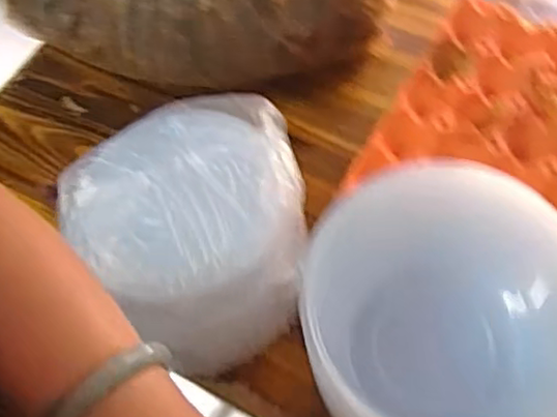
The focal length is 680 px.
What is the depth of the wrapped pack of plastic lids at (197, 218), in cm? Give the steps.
Edge pixels: (191, 97), (191, 376)
True size: about 23.4 cm
Apparent size = 376 - 97 = 279 px
Distance from the camera = focal length * true size / apparent size = 680 * 23.4 / 279 = 57.0 cm
